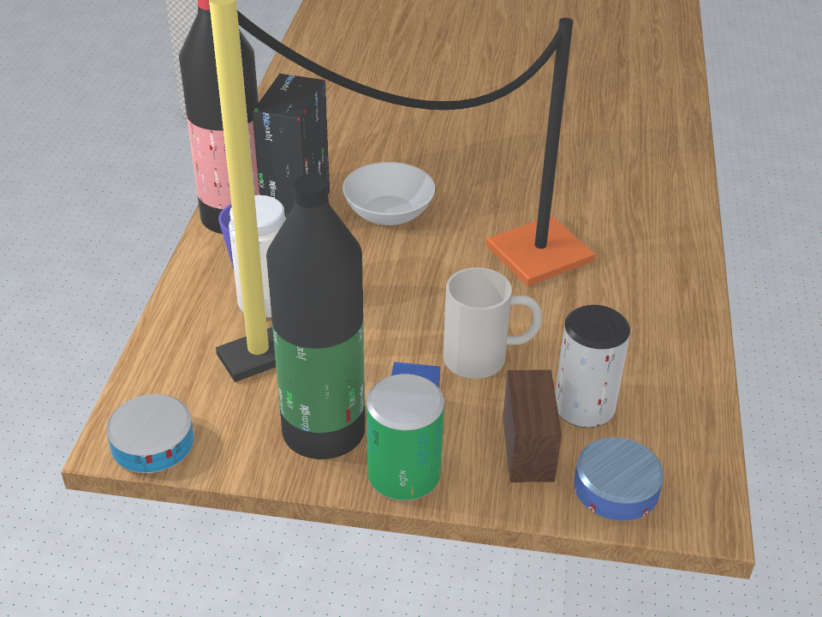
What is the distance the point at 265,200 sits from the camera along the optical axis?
4.099 ft

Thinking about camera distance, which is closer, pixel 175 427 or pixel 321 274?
pixel 321 274

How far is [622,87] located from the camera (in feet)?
5.668

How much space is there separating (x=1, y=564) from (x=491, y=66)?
1193 mm

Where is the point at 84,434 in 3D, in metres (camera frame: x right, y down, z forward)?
(-0.342, 0.132, 1.163)

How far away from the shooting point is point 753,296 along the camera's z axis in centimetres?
251.6

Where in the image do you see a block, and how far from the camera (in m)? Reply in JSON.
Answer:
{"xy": [531, 426], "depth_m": 1.087}

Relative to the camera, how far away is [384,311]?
1.319 m

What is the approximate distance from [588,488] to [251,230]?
42.2 cm

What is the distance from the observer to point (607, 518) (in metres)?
1.084

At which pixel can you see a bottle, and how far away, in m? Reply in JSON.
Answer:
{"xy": [318, 326], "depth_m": 1.023}

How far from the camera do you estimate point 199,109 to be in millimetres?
1313

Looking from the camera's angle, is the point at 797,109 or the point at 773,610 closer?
the point at 773,610

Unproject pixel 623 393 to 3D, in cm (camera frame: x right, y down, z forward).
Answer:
(23.3, 9.3, 122.0)

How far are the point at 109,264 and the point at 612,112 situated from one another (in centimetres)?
135.8

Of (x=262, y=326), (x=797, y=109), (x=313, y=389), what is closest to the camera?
(x=313, y=389)

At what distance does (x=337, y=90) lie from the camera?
1709 mm

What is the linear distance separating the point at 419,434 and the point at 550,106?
0.439m

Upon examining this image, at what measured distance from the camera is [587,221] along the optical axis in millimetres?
1461
